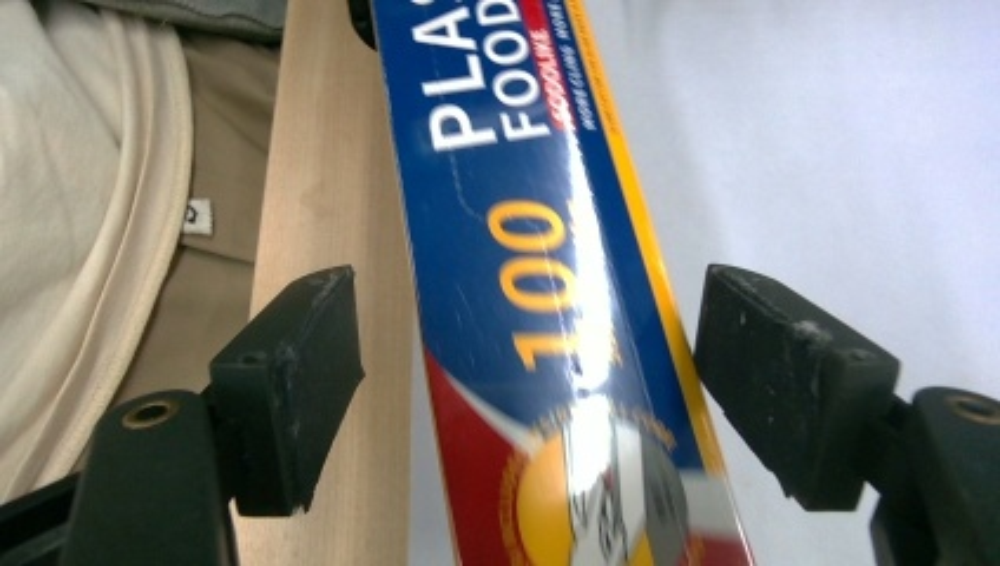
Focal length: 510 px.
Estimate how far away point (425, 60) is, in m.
0.120
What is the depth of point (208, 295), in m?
0.221
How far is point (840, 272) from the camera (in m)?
0.200
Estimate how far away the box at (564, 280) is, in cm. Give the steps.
Physical size ~ 5.0 cm
Edge pixels: (417, 304), (662, 265)
Size in pixels = sqrt((662 - 417)**2 + (304 - 265)**2) = 248 px
Distance from the camera = focal length * physical size / size in pixels = 510 * 5.0 / 248 = 10.3 cm
